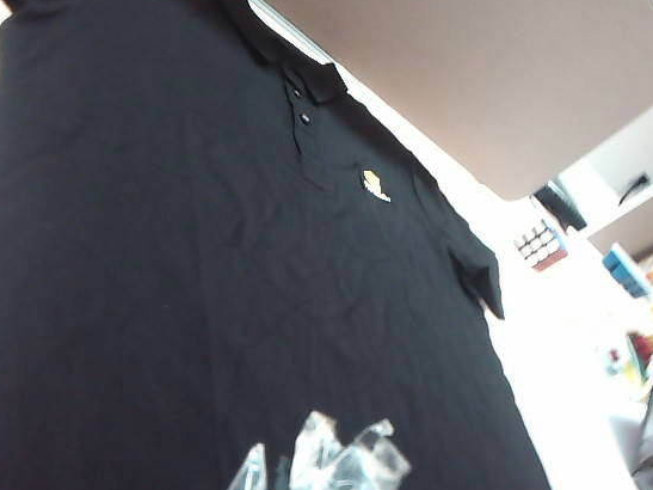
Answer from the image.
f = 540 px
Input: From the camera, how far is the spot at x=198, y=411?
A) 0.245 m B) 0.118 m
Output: A
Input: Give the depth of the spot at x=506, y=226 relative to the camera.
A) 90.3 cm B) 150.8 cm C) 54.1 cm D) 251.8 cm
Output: A
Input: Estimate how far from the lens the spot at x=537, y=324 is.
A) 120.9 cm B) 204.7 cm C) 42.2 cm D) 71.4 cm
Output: D
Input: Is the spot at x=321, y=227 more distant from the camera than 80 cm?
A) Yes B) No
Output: B
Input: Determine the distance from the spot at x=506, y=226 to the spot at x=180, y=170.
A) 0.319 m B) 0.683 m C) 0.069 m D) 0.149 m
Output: B
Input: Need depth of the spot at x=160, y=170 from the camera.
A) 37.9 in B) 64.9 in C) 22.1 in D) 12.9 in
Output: D
